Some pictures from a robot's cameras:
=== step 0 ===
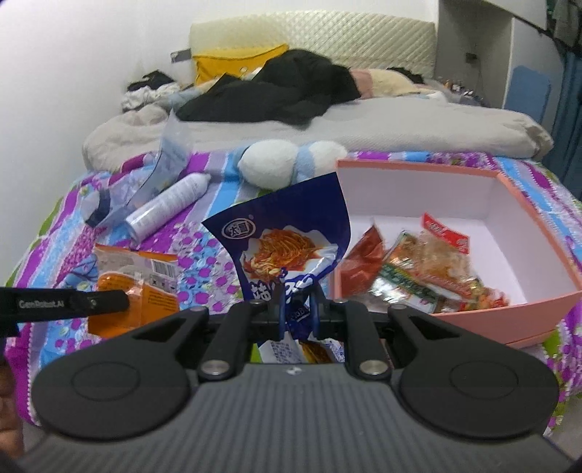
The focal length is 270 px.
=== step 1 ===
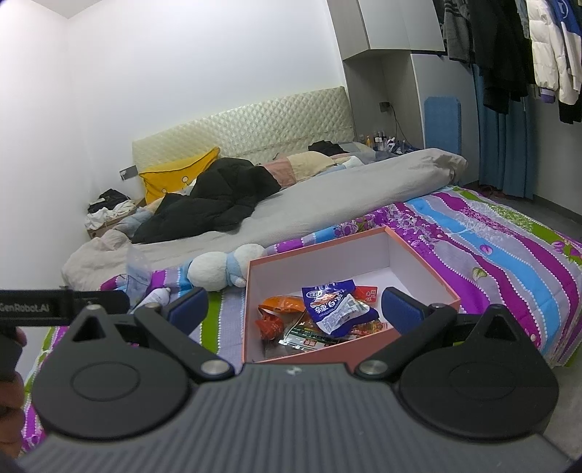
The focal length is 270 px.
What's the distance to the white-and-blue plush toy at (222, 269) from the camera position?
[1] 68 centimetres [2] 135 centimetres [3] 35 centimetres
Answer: 1
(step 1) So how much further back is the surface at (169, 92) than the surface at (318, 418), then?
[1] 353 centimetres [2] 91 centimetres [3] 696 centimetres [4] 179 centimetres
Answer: 4
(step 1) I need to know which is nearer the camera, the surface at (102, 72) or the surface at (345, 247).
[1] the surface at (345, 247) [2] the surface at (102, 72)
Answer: 1
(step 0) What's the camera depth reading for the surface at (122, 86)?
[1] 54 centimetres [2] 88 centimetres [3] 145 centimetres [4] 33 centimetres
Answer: 3
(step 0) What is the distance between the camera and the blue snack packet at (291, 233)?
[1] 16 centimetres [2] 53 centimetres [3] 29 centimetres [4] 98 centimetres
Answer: 1
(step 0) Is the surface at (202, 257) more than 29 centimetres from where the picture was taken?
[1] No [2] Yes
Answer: 2
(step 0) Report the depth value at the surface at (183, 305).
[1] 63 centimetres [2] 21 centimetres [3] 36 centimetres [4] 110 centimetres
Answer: 3
